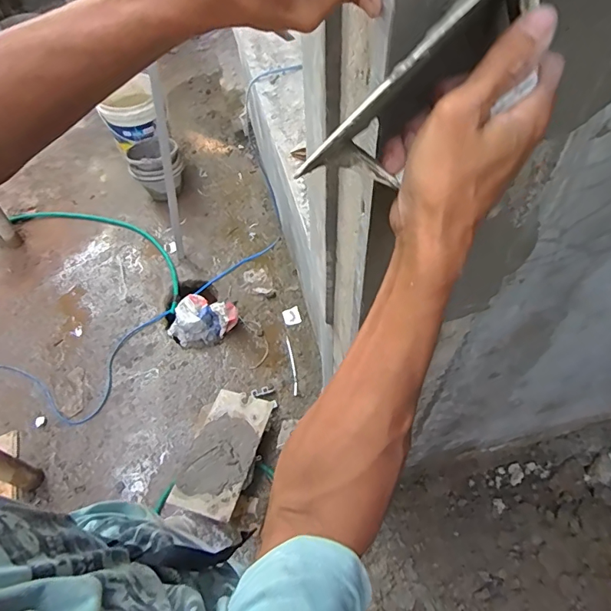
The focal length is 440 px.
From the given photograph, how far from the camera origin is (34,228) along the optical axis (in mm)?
2119

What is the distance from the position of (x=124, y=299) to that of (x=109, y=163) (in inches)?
38.73

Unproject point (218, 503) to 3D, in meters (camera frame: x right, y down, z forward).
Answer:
(-0.253, 0.576, 1.283)

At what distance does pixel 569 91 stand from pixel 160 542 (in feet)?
1.907

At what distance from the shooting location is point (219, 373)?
5.498 feet

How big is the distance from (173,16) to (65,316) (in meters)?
1.824

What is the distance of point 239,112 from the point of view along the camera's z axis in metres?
2.584

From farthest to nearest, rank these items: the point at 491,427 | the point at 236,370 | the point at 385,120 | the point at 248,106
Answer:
the point at 248,106 > the point at 236,370 > the point at 491,427 > the point at 385,120

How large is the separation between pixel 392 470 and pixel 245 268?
1741 millimetres

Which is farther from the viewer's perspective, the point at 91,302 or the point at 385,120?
the point at 91,302

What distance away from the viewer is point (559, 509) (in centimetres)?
128.9

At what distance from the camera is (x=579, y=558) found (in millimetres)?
1218

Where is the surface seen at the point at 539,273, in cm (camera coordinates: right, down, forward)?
(29.5, -4.0, 55.5)

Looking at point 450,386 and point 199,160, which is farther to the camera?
point 199,160

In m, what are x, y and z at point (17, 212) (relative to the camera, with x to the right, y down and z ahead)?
(-1.469, -0.475, 2.253)

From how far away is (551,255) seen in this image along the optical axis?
0.526m

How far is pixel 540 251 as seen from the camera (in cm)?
51.4

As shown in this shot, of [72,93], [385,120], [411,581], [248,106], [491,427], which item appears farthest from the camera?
[248,106]

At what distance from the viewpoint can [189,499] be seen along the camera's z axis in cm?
128.7

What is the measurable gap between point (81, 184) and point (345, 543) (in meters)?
2.485

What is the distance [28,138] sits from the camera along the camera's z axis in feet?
0.996

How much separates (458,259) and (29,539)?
318 mm

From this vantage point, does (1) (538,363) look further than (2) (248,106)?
No
